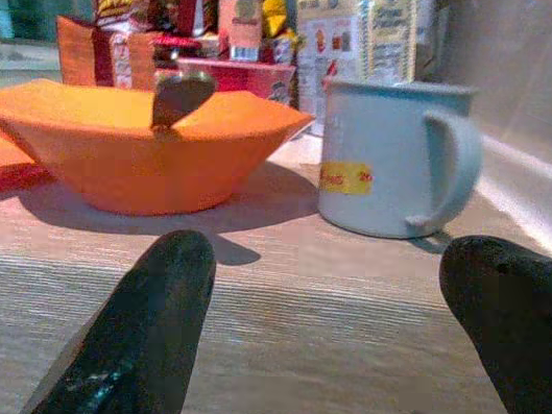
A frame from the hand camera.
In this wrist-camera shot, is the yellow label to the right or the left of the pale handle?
Left.
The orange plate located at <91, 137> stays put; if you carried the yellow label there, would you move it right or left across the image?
Left.
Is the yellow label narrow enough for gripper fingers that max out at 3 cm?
Yes.
